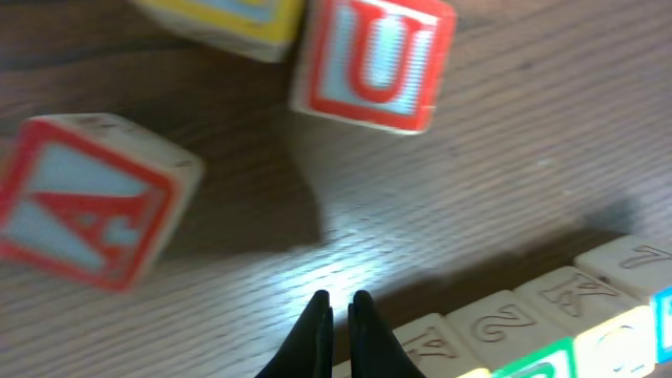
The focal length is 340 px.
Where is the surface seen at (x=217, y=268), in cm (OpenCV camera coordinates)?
(-3.8, 2.5, 10.8)

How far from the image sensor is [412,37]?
0.075 meters

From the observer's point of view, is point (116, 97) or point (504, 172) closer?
point (116, 97)

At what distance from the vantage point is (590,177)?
0.432 ft

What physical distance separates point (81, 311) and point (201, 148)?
61mm

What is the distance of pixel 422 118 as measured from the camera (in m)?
0.080

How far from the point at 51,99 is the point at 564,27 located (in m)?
0.157

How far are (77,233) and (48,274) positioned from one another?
4.4 cm

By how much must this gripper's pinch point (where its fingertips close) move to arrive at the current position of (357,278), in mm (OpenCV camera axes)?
(8, -2, 24)

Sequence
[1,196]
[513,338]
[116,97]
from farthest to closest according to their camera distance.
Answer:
1. [513,338]
2. [116,97]
3. [1,196]

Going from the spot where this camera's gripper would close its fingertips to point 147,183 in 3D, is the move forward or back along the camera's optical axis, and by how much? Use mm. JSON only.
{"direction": "back", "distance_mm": 26}

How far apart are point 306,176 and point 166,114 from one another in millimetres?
43

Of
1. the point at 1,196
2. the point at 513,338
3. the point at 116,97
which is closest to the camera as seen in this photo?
the point at 1,196

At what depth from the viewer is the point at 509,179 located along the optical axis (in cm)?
12.4

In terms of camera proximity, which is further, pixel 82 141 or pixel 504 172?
pixel 504 172

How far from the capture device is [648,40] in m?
0.123

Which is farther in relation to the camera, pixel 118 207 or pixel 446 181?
pixel 446 181

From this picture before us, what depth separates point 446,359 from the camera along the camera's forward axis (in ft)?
0.360

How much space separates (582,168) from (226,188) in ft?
0.428

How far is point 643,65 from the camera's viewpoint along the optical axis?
0.411 feet

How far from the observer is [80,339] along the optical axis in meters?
0.103

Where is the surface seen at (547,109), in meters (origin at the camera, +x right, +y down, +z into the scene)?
(0.075, -0.028, 0.121)

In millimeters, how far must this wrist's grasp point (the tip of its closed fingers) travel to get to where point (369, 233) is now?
30

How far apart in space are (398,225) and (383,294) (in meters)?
0.026

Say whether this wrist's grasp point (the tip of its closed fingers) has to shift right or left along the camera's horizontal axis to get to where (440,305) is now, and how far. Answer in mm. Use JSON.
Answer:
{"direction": "right", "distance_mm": 40}

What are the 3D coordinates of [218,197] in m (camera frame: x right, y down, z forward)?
(-0.036, 0.003, 0.103)

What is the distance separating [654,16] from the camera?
12.2 cm
